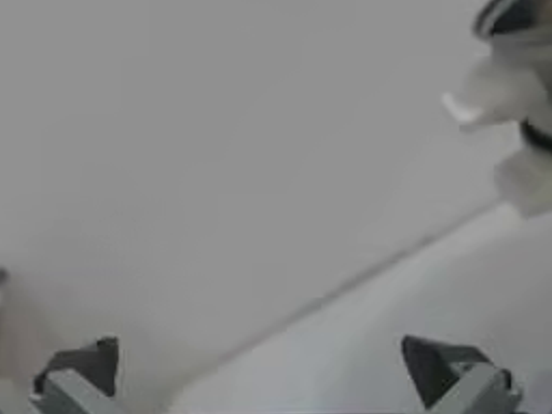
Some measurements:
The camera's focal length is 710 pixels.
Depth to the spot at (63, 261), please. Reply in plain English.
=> That's 755 millimeters.
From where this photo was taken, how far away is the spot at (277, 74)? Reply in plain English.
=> 712 millimeters.
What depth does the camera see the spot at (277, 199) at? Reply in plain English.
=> Depth: 745 millimeters.
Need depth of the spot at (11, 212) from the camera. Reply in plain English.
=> 740 millimeters or so.
